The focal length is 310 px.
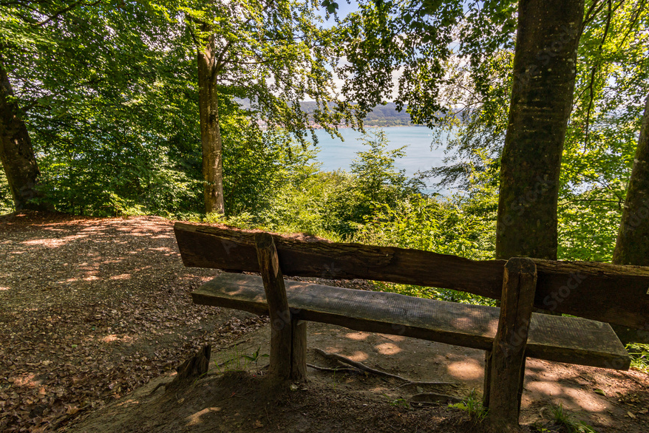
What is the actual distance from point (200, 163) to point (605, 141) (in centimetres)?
1300

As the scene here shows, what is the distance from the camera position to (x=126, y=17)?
7925 millimetres

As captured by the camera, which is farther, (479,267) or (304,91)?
(304,91)

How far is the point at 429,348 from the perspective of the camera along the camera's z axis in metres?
3.98

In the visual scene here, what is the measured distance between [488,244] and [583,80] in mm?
5072

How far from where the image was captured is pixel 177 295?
17.8 ft

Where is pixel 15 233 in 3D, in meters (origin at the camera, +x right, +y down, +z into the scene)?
(-7.30, 0.38, 7.59)

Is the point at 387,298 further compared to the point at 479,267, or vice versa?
the point at 387,298

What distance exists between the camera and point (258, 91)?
35.4 feet

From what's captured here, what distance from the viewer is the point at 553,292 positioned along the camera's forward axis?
1864mm

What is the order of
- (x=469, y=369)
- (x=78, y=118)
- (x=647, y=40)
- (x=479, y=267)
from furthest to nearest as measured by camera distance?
(x=78, y=118) → (x=647, y=40) → (x=469, y=369) → (x=479, y=267)

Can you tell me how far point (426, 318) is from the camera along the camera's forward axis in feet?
7.54

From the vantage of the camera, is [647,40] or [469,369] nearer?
[469,369]

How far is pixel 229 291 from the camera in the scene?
2.84 m

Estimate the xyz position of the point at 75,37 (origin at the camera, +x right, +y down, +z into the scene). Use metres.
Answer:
(-6.03, -4.36, 7.62)

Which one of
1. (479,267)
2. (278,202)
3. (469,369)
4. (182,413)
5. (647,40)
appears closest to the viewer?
(479,267)

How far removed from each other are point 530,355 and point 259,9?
10.5 metres

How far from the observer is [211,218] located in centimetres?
1021

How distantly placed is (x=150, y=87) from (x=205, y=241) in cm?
883

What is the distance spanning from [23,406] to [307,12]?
1058cm

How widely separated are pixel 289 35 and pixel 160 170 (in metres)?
5.93

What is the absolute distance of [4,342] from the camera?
3813 mm

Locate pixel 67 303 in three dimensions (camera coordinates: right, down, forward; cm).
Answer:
(-377, 127, 472)
